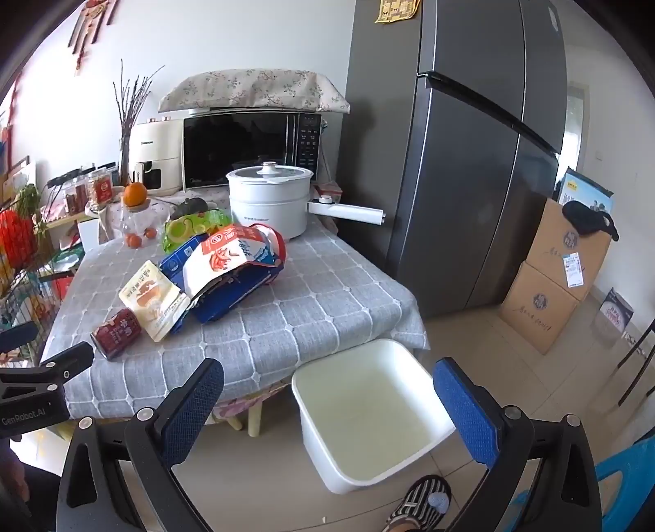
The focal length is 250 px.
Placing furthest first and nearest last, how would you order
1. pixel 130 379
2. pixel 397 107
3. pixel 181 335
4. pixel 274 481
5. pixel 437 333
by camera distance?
pixel 437 333, pixel 397 107, pixel 274 481, pixel 181 335, pixel 130 379

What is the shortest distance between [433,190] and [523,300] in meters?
0.70

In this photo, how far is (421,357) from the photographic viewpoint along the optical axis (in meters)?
0.52

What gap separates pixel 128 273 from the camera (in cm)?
47.1

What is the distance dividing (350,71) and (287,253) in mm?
885

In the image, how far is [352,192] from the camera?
944 mm

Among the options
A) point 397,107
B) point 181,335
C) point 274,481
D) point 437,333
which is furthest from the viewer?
point 437,333

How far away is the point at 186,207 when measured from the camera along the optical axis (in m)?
0.59

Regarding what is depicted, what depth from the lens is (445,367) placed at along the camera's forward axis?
0.315 feet

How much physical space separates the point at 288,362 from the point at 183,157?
0.70m

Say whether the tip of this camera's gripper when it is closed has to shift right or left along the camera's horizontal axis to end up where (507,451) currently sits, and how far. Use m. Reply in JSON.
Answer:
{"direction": "right", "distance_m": 0.051}

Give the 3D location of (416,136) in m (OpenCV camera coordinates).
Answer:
(0.221, -0.386, 0.529)

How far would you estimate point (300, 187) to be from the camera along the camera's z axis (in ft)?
1.94

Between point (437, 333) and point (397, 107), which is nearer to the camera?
point (397, 107)

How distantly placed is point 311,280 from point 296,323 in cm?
13.5

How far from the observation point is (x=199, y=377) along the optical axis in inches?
3.42

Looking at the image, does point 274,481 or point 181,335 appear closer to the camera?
point 181,335

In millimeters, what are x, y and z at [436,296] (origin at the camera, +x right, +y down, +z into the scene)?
(377, 31, 830)

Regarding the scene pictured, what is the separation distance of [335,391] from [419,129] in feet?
2.10

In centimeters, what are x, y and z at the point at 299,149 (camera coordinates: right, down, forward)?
(-9.7, -44.7, 72.0)

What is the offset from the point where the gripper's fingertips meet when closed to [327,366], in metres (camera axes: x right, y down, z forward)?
(-0.005, 0.099, 0.292)

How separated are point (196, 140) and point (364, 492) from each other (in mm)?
1046

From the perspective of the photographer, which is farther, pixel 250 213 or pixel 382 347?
pixel 250 213

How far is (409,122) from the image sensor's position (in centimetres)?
53.8

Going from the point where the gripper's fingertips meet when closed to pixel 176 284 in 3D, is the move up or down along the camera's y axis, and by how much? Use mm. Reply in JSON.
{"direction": "up", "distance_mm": 44}

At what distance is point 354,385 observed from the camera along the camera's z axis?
50.1 cm

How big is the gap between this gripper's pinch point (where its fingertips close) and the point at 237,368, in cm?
25.4
